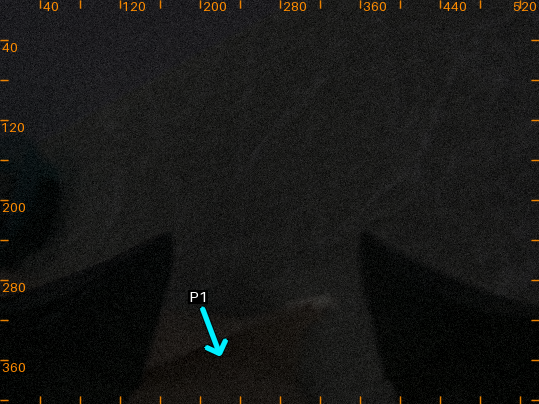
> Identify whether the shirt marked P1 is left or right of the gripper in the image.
I'm going with left.
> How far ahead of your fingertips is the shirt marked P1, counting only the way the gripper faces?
Close to 17 millimetres.
